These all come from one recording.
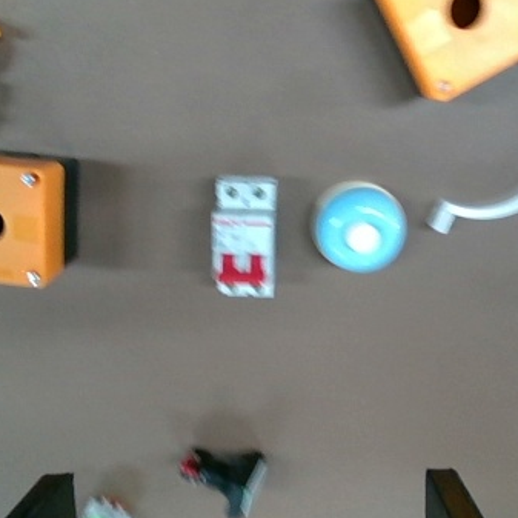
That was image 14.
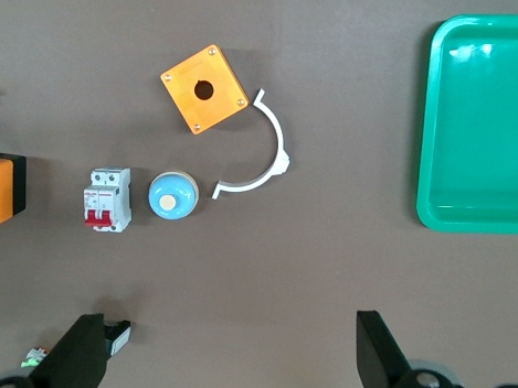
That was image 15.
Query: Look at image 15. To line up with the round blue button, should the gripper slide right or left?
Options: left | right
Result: left
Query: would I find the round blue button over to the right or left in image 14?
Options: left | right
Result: right
